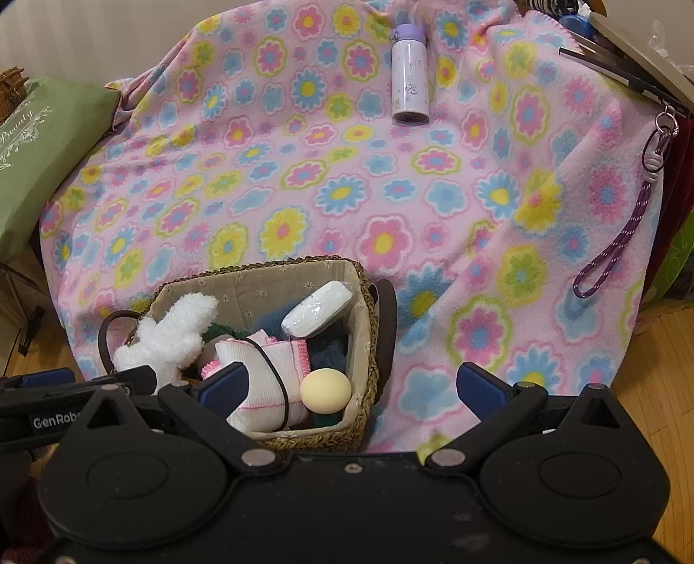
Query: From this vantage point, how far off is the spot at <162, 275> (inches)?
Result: 13 inches
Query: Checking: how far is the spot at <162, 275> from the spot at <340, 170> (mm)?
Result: 268 millimeters
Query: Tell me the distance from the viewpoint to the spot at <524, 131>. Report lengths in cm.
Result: 30 centimeters
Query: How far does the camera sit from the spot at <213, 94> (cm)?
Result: 51 centimeters
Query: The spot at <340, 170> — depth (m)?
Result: 0.42 meters
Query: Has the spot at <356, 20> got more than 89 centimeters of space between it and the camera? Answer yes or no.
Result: No
